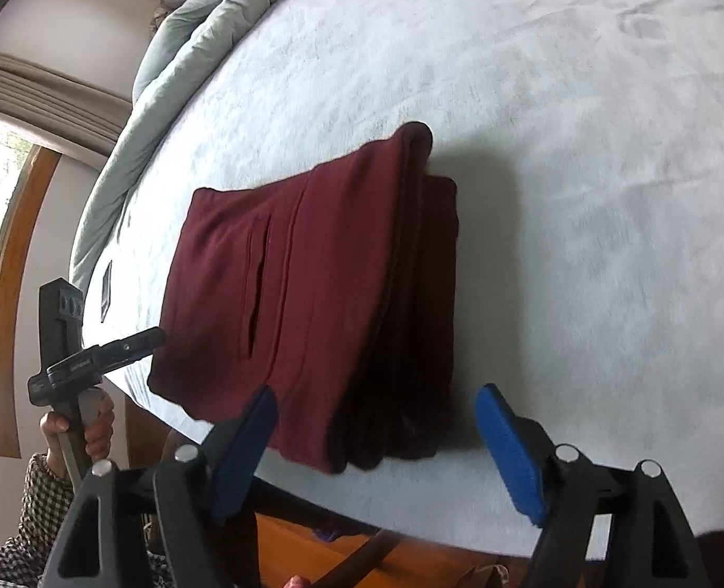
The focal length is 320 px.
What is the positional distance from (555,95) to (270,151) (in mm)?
310

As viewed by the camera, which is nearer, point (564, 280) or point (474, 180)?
point (564, 280)

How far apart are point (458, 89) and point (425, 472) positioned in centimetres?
29.0

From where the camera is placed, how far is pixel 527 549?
12.7 cm

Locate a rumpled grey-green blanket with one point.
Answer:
(186, 54)

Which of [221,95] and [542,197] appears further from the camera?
[221,95]

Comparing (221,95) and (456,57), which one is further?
(221,95)

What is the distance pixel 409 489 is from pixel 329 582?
30.3 centimetres

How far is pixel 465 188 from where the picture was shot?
19.7 cm

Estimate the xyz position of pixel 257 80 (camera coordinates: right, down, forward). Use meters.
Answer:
(-0.191, -0.385, 0.464)

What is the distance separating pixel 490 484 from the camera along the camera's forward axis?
0.15 m

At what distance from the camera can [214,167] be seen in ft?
1.40

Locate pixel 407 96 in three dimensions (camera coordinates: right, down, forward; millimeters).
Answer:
(39, -180, 249)

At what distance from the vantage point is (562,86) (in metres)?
0.17

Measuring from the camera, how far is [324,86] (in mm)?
334

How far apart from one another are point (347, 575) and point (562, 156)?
52.7 centimetres

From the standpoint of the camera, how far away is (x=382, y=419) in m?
0.17

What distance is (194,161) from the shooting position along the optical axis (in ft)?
1.60

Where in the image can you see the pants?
(301,305)
